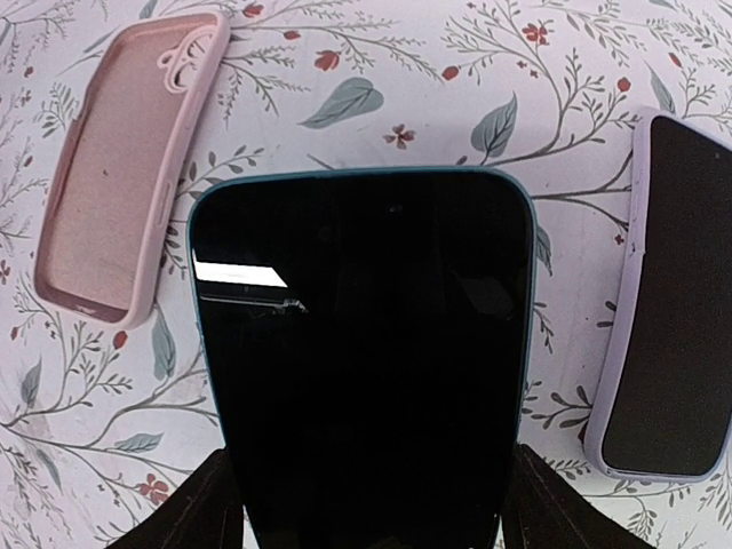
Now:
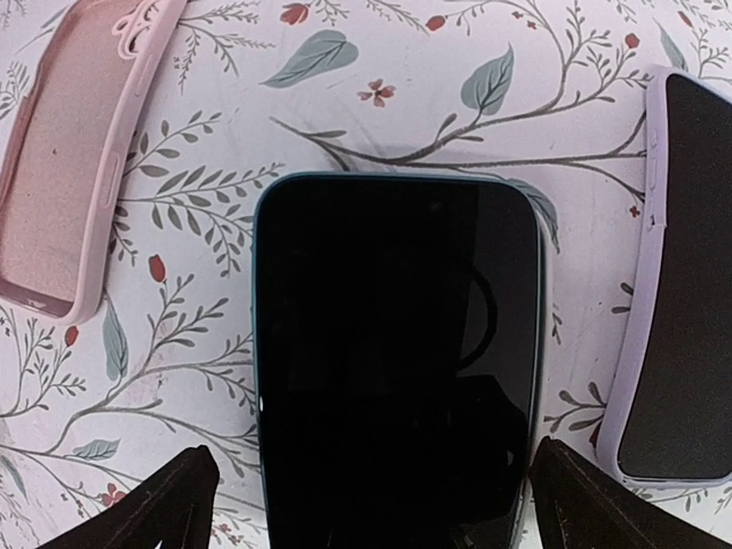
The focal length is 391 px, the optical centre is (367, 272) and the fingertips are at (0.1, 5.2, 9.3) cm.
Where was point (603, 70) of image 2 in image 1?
[596, 114]
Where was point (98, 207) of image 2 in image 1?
[153, 226]
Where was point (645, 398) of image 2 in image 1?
[626, 400]
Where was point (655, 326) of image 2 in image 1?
[634, 338]
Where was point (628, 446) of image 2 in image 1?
[612, 443]
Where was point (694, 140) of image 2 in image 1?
[675, 175]
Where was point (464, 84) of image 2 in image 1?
[474, 129]
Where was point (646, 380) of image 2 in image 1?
[626, 384]
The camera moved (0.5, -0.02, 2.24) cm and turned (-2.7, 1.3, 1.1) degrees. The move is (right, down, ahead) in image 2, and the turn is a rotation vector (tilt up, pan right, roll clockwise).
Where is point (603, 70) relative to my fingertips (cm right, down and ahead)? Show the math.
Match in image 1: (596, 114)
Lens distortion: too large to triangulate
Depth ≈ 11.5 cm
Right of the camera ≈ 8.9 cm
Down from the camera ≈ -7.6 cm
Offset = (right, down, depth) - fingertips = (8.9, -7.6, 11.5) - (0.1, 5.2, 9.3) = (8.8, -12.8, 2.2) cm
Between the fingers? no
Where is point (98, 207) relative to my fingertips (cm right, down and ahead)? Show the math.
Match in image 1: (153, 226)
Lens distortion: too large to triangulate
Depth ≈ 11.0 cm
Right of the camera ≈ -9.2 cm
Down from the camera ≈ -2.2 cm
Offset = (right, down, depth) - fingertips = (-9.2, -2.2, 11.0) - (0.1, 5.2, 9.3) = (-9.3, -7.4, 1.7) cm
Between the fingers? no
